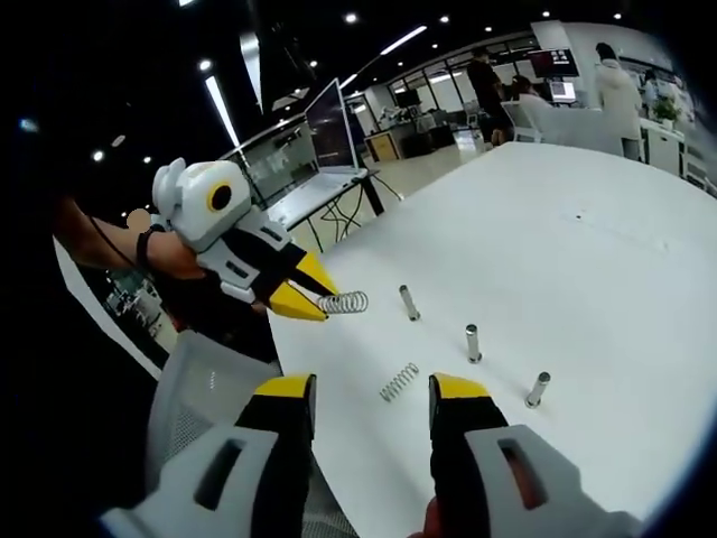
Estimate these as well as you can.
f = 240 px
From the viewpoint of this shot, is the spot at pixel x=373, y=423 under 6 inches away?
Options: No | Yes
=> No
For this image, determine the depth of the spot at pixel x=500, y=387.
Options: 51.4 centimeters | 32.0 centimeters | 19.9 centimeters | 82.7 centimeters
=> 19.9 centimeters
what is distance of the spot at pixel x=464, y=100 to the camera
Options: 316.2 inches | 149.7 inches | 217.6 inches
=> 149.7 inches
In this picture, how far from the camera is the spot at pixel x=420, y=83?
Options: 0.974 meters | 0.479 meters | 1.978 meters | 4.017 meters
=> 4.017 meters
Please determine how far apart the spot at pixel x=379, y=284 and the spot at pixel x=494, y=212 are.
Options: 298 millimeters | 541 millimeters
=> 298 millimeters
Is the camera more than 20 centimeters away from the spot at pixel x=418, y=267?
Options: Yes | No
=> Yes
